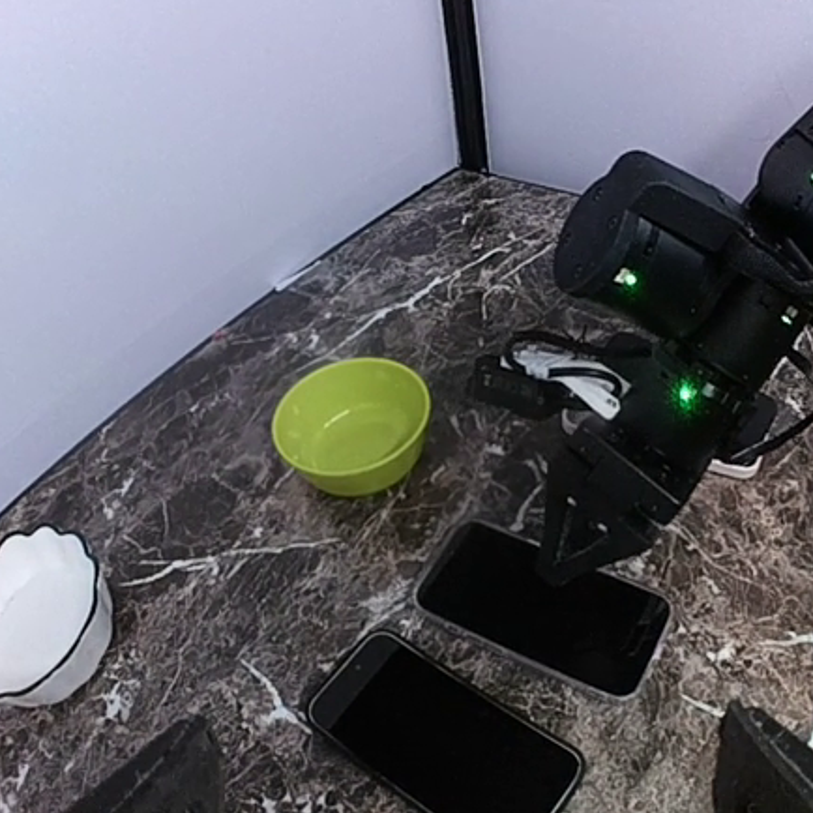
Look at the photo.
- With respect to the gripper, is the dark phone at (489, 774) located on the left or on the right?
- Right for the dark phone at (489, 774).
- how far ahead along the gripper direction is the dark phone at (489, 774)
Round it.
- 14 centimetres more.
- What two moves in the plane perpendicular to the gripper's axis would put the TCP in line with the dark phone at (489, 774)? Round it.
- Move the gripper 2 centimetres to the right and 21 centimetres down.
